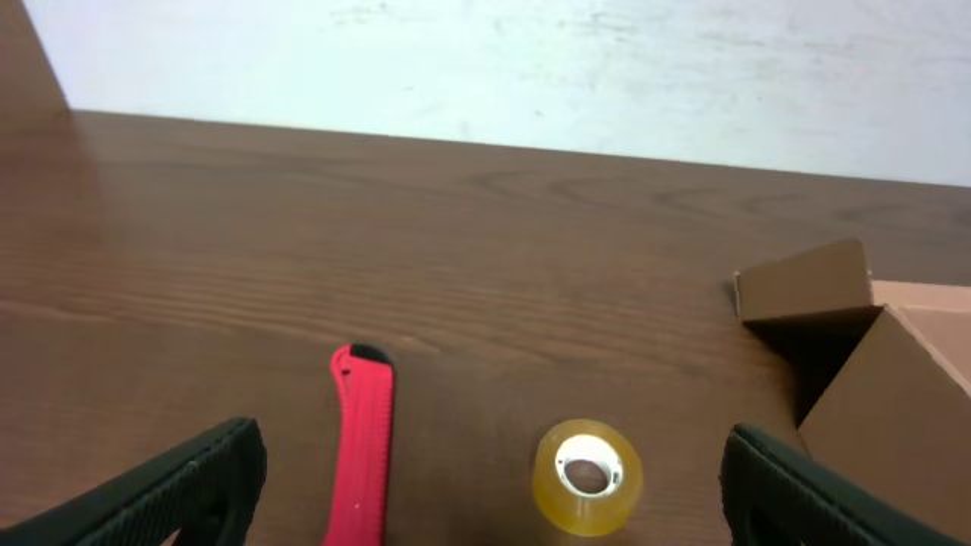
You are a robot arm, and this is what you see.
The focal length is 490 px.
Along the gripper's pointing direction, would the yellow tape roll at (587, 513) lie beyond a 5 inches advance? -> No.
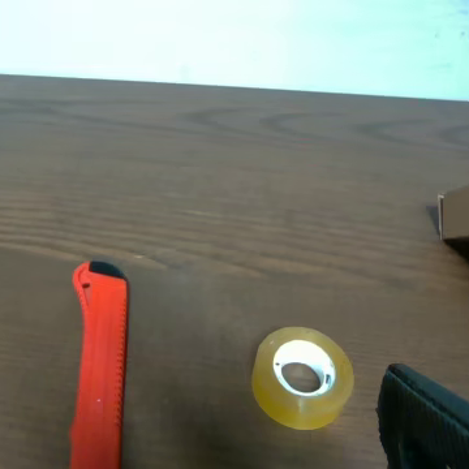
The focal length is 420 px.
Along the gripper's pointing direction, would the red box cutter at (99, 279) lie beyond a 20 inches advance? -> No.
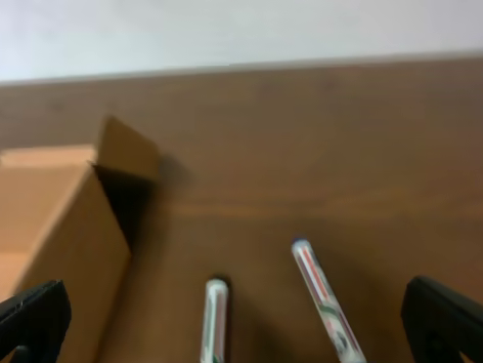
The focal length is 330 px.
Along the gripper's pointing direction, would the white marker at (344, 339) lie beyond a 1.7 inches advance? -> Yes.
